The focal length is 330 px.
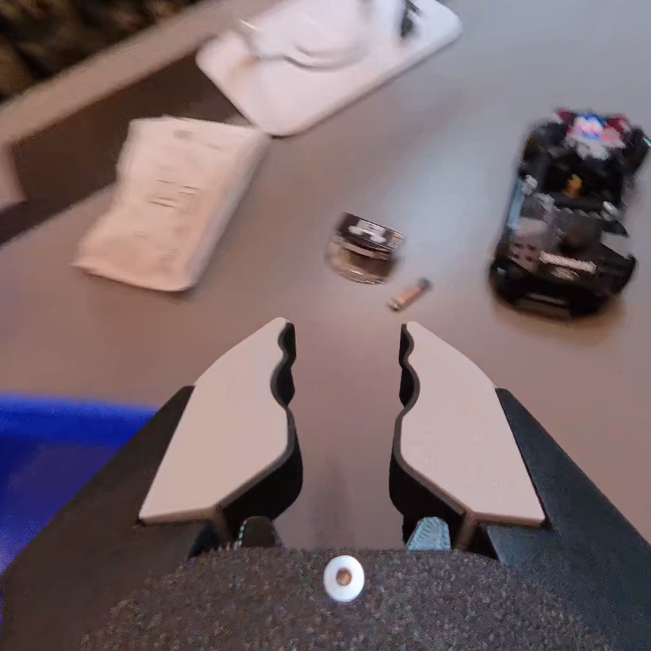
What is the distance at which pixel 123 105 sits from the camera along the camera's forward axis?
382 millimetres

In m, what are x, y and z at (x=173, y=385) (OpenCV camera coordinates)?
(-0.105, 0.044, 0.242)

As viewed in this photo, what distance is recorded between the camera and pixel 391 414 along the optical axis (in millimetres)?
205

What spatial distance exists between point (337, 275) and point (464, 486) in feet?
0.668

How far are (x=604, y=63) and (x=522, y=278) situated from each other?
243 millimetres

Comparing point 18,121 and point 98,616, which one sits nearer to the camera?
point 98,616

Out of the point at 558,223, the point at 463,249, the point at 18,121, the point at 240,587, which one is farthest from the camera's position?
the point at 18,121

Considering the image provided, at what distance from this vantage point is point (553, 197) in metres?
0.212

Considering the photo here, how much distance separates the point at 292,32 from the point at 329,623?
0.469 m

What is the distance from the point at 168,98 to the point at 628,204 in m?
0.429

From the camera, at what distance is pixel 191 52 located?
15.71 inches

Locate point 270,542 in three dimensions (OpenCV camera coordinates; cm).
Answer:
(-0.9, 3.7, 5.4)

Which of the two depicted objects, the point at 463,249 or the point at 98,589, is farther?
the point at 463,249

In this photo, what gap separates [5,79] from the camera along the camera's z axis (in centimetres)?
186.9

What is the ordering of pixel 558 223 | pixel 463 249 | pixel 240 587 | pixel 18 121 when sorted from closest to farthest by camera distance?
pixel 240 587 → pixel 558 223 → pixel 463 249 → pixel 18 121

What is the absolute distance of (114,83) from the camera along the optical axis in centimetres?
40.1

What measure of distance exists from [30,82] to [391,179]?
7.759 feet

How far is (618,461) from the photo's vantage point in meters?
0.170

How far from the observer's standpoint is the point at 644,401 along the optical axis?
0.589 ft

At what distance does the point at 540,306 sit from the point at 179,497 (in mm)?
227

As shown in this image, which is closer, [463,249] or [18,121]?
[463,249]

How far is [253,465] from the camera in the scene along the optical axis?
0.069 meters

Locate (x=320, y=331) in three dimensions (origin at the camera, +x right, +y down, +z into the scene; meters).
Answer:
(-0.002, 0.005, 0.237)
